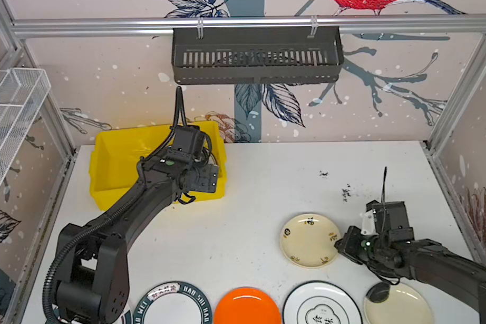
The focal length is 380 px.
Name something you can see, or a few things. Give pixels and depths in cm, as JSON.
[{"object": "white plate black clover pattern", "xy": [321, 321], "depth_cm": 87.3}, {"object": "black hanging basket", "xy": [198, 59], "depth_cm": 96.8}, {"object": "orange plate", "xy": [248, 321], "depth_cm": 87.3}, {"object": "aluminium frame crossbar", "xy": [27, 28], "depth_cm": 95.9}, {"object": "white plate green lettered rim", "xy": [171, 321], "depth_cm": 87.7}]
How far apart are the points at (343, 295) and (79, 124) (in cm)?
93.7
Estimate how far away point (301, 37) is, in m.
0.970
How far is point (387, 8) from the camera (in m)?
0.968
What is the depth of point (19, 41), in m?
0.981
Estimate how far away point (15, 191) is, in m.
1.009
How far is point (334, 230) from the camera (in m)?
0.974
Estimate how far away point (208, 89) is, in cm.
113.2
